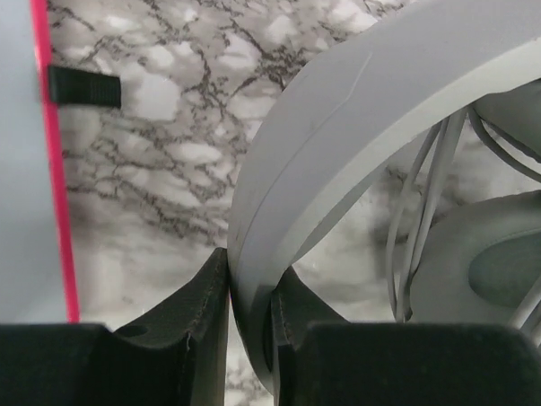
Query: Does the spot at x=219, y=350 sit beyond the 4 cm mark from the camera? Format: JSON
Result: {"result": true}
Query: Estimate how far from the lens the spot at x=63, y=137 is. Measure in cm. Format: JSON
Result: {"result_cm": 17.0}
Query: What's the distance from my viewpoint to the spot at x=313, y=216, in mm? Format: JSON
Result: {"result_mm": 90}
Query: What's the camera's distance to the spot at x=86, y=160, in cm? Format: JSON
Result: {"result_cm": 17.5}
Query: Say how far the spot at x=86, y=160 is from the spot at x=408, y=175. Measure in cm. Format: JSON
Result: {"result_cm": 17.4}
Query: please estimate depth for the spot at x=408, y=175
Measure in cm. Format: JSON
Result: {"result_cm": 23.0}
